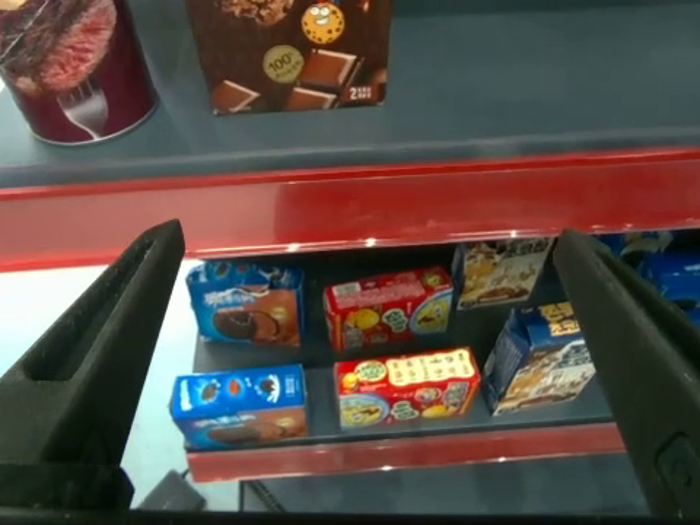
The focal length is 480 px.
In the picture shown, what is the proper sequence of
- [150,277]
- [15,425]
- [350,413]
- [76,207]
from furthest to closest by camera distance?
[350,413], [76,207], [150,277], [15,425]

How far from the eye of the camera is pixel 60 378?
3.16 inches

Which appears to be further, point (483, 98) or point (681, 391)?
point (483, 98)

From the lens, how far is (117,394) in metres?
0.09

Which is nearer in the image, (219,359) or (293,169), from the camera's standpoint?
(293,169)

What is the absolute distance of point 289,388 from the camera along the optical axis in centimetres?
49.1

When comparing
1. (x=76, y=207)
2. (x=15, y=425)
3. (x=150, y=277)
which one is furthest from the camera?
(x=76, y=207)

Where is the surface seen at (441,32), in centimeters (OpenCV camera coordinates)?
(5.7, -14.5, 30.5)

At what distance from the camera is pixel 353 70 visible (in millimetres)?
239

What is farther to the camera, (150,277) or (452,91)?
(452,91)

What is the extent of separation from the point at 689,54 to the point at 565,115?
0.352ft

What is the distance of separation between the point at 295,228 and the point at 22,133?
152 millimetres

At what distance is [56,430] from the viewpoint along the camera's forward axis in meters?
0.07

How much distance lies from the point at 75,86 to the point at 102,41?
0.02 metres

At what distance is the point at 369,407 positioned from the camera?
51.2 cm

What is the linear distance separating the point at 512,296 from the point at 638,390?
57.9 cm

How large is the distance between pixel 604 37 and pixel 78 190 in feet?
1.03

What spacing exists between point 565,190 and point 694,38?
0.519 ft

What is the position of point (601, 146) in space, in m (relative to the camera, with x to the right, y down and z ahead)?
(0.122, -0.056, 0.237)

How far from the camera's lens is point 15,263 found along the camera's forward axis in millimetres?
231

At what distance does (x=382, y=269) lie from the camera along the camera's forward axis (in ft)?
2.05

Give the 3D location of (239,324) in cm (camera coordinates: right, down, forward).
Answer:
(-13.9, 7.8, 59.8)

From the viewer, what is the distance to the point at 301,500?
851 millimetres
